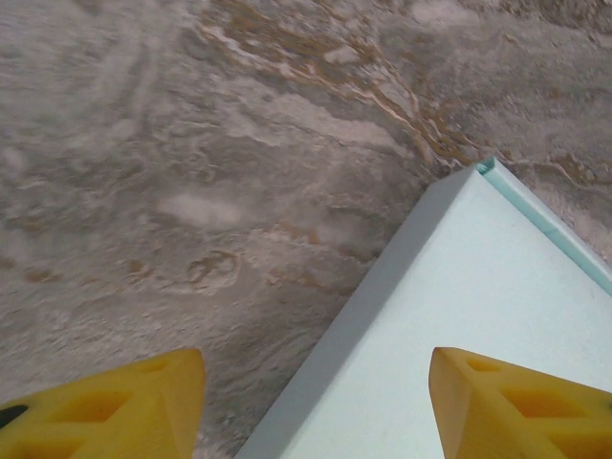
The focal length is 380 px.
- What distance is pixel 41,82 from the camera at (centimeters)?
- 14.5 cm
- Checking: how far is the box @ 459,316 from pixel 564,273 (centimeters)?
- 5.1 cm
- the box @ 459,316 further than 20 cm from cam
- nope
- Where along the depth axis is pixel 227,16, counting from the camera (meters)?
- 0.164 m
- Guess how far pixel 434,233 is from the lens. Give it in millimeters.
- 135 mm
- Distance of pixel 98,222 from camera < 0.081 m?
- nope
